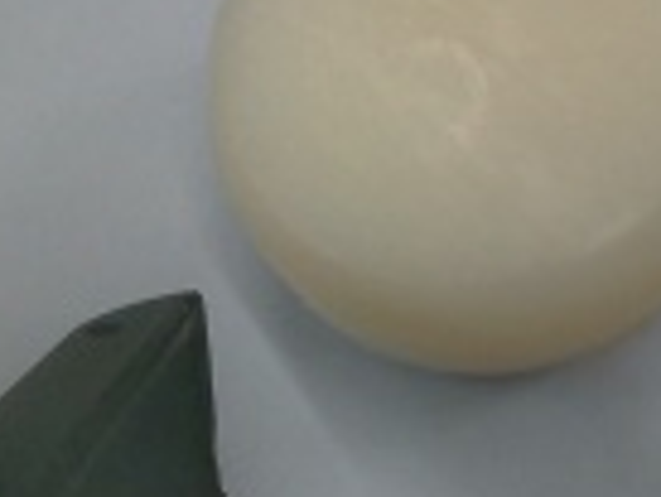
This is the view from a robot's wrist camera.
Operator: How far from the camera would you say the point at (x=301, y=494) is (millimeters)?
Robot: ~145 millimeters
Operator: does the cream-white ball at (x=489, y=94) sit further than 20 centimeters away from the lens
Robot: no
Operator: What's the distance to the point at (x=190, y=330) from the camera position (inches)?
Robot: ~3.8 inches
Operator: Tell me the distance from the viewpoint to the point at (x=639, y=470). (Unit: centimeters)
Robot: ~13.6 centimeters
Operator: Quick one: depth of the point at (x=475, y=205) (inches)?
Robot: ~4.6 inches
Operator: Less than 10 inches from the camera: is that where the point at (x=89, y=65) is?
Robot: yes
